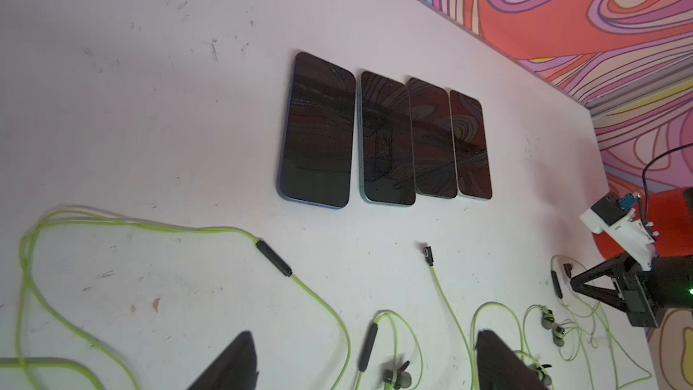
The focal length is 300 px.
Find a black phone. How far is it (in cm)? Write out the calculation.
Location: (428, 97)
Edge pixels: (427, 82), (437, 196)
Size in pixels = √((437 - 427)² + (196 - 82)²) = 114 px
Real size ≈ 14.9 cm
Depth = focal length · real size / size in pixels = 300 · 14.9 / 114 = 39.2 cm
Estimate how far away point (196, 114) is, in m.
0.251
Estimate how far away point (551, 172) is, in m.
0.549
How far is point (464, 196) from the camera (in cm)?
40.2
